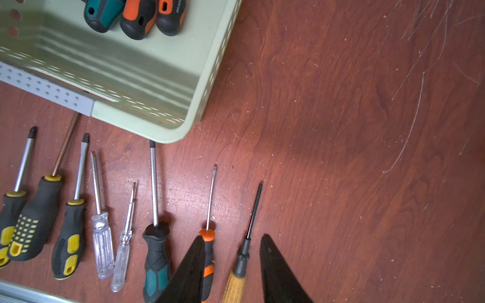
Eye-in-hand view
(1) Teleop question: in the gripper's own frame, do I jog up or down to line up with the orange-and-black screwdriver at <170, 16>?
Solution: It's up.
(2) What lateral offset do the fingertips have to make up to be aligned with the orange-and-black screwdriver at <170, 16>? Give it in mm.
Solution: From here, 62mm to the left.
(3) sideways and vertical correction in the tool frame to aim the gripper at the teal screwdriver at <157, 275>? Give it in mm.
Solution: Shift 89mm to the left and 116mm down.
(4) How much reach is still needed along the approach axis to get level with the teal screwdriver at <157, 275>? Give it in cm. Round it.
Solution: Approx. 5cm.
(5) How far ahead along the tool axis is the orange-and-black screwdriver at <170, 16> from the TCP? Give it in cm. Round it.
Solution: About 13cm along the axis.
